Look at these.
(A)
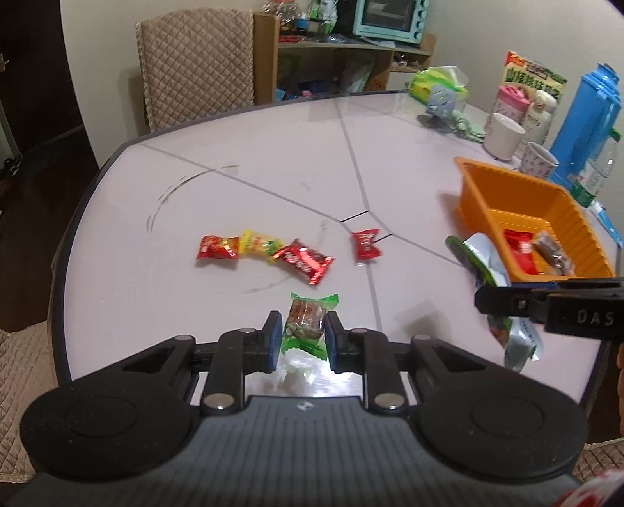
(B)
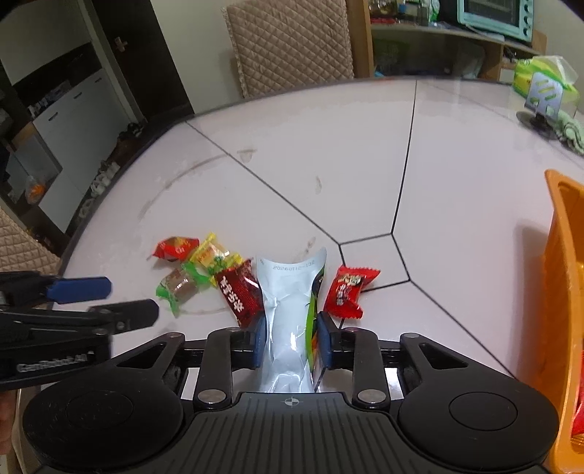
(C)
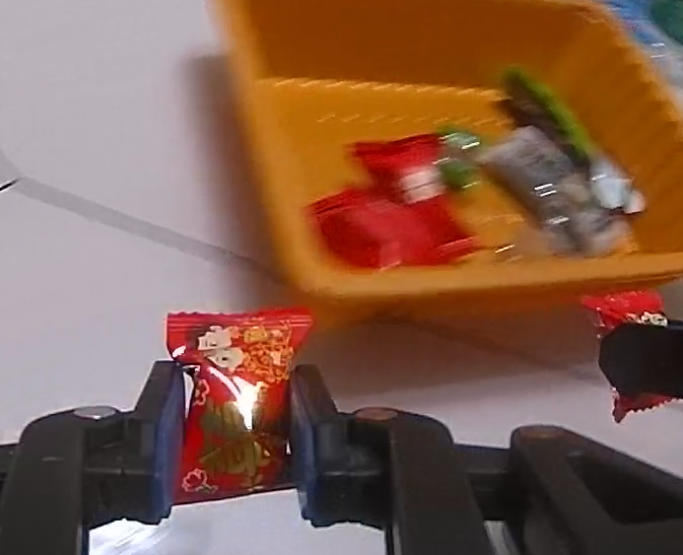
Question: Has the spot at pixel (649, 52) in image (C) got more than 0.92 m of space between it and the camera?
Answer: no

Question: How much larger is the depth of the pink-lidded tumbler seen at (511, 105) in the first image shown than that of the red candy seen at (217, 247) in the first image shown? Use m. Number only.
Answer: 0.23

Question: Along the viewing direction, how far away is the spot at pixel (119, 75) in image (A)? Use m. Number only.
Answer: 0.90

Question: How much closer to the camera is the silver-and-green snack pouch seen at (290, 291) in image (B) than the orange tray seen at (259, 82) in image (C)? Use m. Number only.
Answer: 0.17

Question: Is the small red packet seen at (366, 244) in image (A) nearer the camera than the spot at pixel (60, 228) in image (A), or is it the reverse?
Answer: small red packet seen at (366, 244) in image (A)

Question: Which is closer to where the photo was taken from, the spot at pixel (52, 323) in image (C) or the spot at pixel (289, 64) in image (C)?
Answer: spot at pixel (52, 323) in image (C)

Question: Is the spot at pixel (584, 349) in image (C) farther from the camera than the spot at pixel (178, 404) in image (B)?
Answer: yes

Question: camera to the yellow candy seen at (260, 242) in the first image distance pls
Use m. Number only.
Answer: 0.30

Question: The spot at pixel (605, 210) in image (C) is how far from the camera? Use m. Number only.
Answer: 0.41

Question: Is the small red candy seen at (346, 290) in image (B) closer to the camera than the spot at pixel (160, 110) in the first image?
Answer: yes

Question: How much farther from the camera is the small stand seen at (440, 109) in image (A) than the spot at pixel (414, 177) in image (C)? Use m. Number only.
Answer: 0.18

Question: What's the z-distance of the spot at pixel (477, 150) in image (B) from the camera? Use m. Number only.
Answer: 0.26

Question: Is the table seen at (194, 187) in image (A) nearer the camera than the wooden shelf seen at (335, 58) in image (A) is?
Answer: yes

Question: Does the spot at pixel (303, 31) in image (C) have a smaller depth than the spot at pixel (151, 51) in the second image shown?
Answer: yes

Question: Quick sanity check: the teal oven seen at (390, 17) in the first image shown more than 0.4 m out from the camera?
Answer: yes

